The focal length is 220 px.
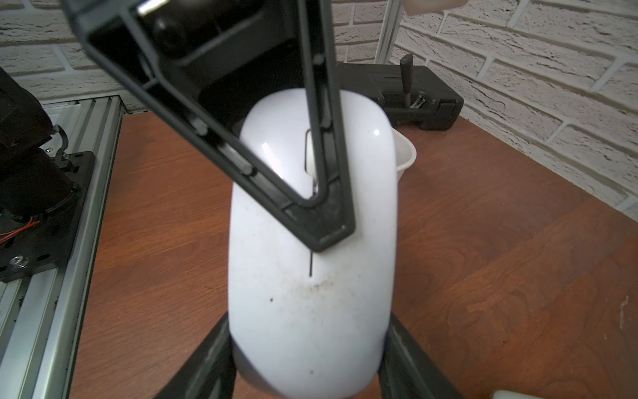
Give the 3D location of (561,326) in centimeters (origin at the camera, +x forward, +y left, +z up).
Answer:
(22.8, -25.9, -12.4)

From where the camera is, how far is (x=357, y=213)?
0.068 m

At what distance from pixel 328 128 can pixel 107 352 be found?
0.876ft

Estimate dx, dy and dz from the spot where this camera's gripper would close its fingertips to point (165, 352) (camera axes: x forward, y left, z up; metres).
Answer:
(0.102, 0.126, -0.078)

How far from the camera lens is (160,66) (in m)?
0.053

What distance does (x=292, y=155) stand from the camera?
0.223ft

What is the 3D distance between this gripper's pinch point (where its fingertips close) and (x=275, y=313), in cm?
3.3

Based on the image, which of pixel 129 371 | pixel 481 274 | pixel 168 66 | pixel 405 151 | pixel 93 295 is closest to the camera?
pixel 168 66

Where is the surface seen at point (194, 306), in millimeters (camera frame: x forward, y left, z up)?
(223, 113, -102)

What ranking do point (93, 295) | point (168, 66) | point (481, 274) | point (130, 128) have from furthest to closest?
point (130, 128), point (481, 274), point (93, 295), point (168, 66)

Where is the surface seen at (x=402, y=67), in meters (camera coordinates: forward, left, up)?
(0.349, -0.148, 0.187)

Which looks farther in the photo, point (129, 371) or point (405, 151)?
point (405, 151)

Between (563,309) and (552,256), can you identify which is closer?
(563,309)

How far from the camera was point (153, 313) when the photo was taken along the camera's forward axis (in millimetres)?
217

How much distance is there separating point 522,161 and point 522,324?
31.3 centimetres

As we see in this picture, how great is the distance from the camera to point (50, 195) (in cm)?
26.6

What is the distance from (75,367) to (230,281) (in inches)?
9.18

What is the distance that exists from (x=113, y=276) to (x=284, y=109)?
0.920 ft

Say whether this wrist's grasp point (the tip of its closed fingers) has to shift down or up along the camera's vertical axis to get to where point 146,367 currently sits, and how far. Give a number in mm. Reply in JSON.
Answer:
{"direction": "down", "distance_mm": 85}

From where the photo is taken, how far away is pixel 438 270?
26.0cm

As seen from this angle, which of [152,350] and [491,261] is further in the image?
[491,261]

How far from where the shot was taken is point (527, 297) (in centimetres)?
24.6

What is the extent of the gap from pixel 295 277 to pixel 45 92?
0.676 metres

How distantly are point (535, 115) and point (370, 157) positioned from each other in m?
0.561

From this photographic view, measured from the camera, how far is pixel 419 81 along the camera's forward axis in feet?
1.571

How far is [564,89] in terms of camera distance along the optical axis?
15.08 inches

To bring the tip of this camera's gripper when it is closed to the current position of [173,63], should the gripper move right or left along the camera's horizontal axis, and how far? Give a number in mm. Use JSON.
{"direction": "left", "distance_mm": 35}
